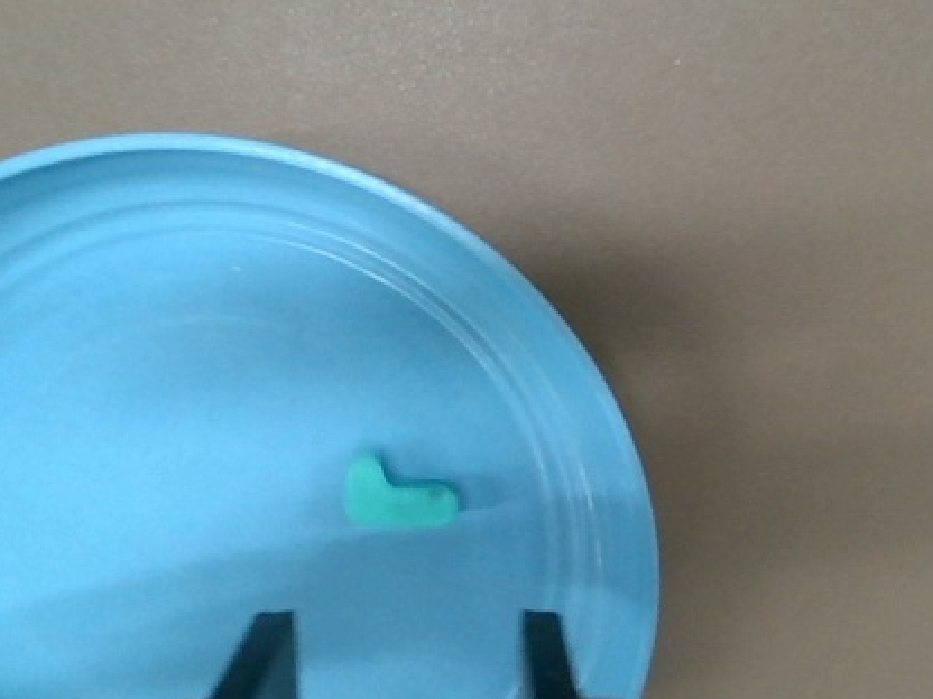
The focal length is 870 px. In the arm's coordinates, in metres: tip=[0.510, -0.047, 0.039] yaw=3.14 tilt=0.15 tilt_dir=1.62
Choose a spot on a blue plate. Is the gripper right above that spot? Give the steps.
Blue plate: at (5, 455)
Where the gripper would land: (414, 554)
Error right in the picture: about -0.093 m
Error up in the picture: about 0.026 m
Picture right, in the arm's axes = (cos(yaw), sin(yaw)) = (cos(3.14), sin(3.14)) = (-1.000, 0.002)
Picture up, in the arm's axes = (-sin(yaw), cos(yaw)) = (-0.002, -1.000)
Move = error right * picture right + error up * picture up = -0.093 * (-1.000, 0.002) + 0.026 * (-0.002, -1.000) = (0.093, -0.026) m
Goal = tip + move = (0.510, -0.047) + (0.093, -0.026) = (0.603, -0.073) m
Distance to move = sqrt(0.093^2 + (-0.026)^2) = 0.097 m
Lined up (within 0.02 m)? 0.097 >= 0.02, so no
